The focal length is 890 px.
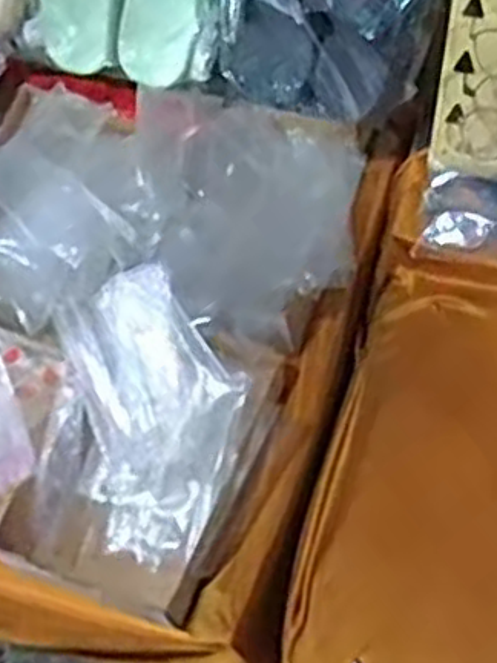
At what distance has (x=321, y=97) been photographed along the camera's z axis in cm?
82.5

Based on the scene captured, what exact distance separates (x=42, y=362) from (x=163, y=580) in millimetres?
238

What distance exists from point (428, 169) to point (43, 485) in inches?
18.04

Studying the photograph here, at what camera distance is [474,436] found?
0.829m

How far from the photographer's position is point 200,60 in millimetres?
844

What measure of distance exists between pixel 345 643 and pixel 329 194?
41.1 centimetres

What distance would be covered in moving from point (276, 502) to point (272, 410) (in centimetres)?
7.9

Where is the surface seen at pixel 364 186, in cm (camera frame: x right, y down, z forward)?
(12.1, -15.1, 91.4)

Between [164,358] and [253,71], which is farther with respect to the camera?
[253,71]

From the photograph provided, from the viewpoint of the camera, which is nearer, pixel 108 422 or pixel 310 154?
pixel 108 422

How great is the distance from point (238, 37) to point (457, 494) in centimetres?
47.3

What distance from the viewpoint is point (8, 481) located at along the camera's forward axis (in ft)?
2.511

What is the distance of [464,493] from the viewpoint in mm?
834

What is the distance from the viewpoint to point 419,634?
831 millimetres

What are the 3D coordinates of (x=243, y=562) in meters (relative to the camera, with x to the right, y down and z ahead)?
(-0.003, 0.191, 0.759)

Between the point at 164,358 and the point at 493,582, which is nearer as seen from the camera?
the point at 164,358

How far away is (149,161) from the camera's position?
801 millimetres

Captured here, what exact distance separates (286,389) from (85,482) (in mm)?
188

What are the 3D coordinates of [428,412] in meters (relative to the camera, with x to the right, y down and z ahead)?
(0.171, 0.076, 0.837)

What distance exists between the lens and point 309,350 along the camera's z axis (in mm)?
832

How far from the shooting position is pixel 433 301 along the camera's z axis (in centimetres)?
86.7
